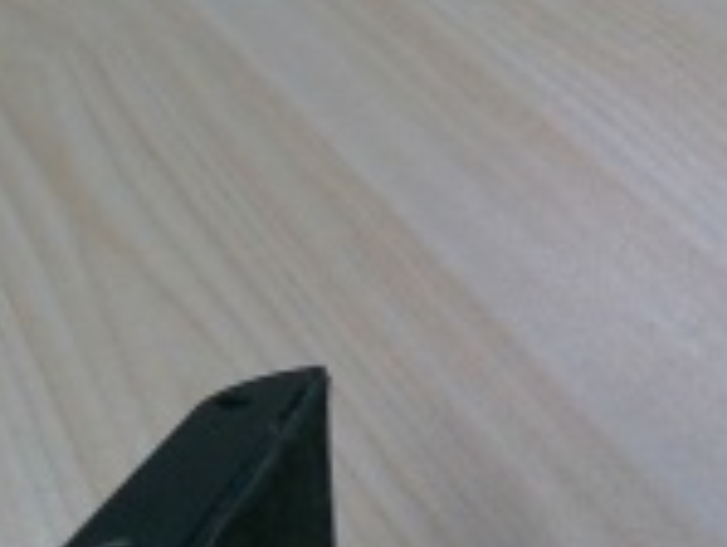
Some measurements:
- the surface at column 236, row 358 or the surface at column 431, row 26 in front: the surface at column 236, row 358
- camera-to-surface at column 192, row 251 distance: 171 millimetres
- distance camera to the surface at column 592, row 202: 151 millimetres
- depth separation the surface at column 709, row 368 to the surface at column 373, row 222: 36 millimetres
